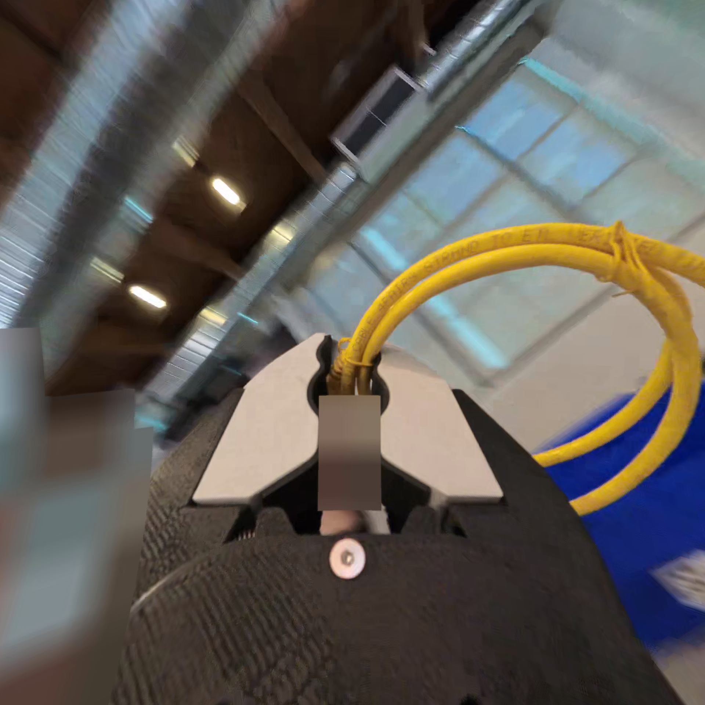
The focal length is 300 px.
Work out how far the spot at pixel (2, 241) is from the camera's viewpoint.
~1.47 m

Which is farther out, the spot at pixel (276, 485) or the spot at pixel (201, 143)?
The spot at pixel (201, 143)

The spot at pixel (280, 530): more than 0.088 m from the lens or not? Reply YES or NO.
NO

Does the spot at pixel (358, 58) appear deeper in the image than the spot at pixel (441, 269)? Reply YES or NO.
YES

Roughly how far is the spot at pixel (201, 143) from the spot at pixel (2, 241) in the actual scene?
~1.43 m

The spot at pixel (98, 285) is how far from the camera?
~1.83 m

